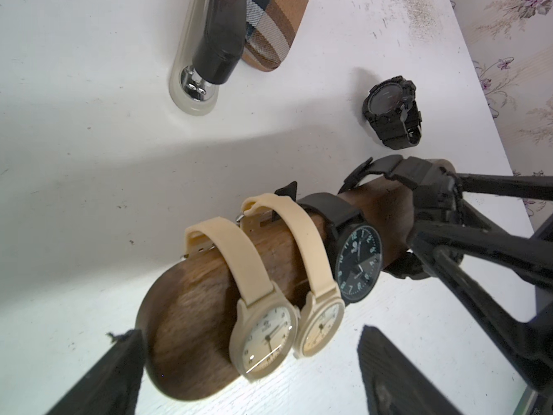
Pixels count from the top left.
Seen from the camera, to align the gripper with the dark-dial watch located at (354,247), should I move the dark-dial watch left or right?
left
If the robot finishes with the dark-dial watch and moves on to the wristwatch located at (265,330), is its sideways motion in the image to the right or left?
left
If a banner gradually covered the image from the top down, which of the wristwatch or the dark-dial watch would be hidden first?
the dark-dial watch
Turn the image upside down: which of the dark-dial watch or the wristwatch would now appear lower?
the dark-dial watch
